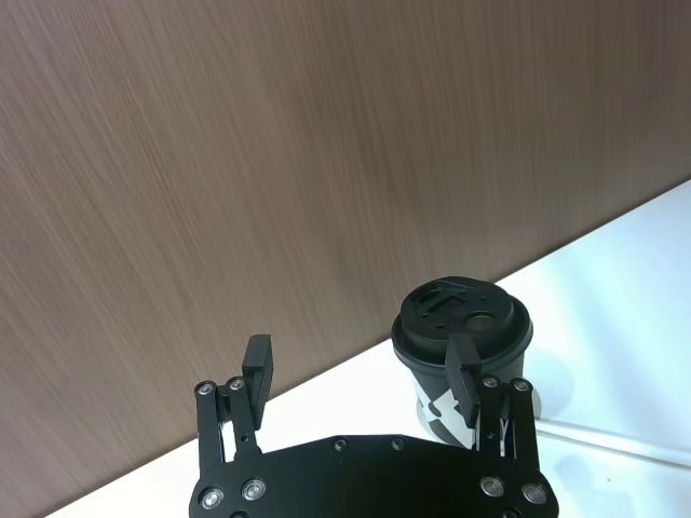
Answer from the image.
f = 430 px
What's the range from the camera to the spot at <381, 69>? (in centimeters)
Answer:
36.2
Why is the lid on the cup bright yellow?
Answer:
It isn't yellow; the lid is black.
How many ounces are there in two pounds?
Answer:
There are 32 ounces in two pounds.
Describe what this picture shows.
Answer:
A black two-fingered gripper is near a lidded paper cup on a white surface, next to a brown wood-grain panel.
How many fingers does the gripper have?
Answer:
Two.
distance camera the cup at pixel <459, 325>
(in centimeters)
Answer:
26.1
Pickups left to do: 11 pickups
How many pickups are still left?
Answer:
There are 11 pickups left.
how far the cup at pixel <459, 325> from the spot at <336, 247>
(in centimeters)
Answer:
16.5
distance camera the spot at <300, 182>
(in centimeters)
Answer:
36.4
